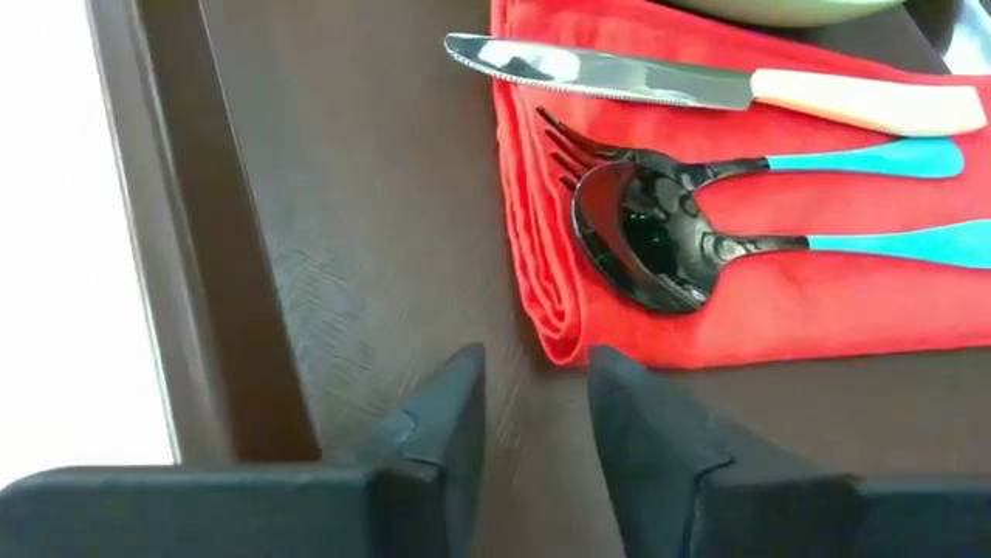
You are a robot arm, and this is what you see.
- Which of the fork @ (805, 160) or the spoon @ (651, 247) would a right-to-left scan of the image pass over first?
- the fork
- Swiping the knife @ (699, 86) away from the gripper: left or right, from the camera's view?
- right
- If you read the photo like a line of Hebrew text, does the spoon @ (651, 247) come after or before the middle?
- before
